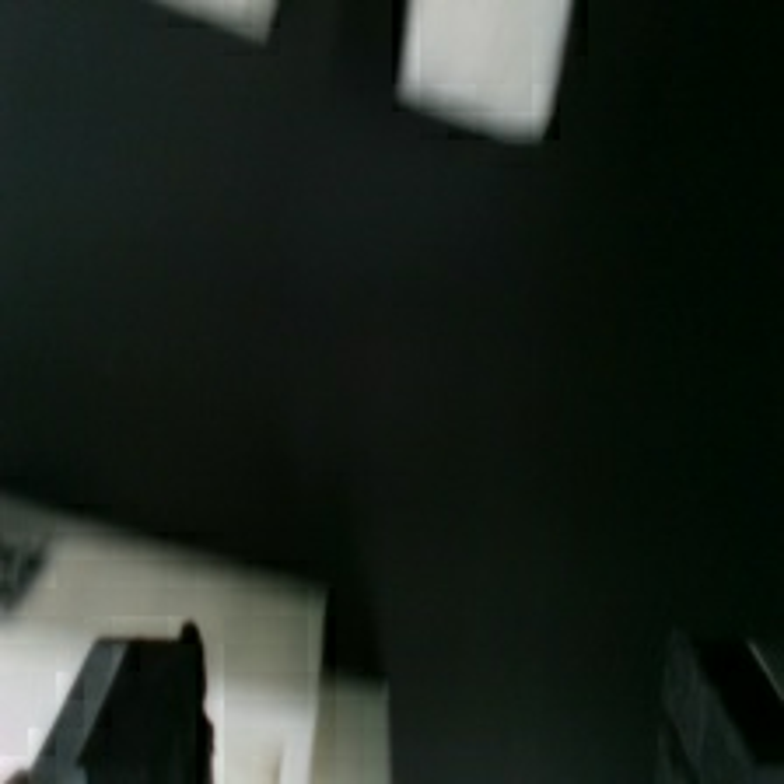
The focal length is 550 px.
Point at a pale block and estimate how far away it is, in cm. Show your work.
Pixel: (481, 57)
Edge pixels: (397, 71), (561, 71)
Size in the image = 561 - 397 = 164 px
Physical size ≈ 3.3 cm
Distance = focal length × physical size / size in the image = 550 × 3.3 / 164 = 11.1 cm
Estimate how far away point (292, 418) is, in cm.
15.0
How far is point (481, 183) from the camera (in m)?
0.145
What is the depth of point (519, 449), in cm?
15.6
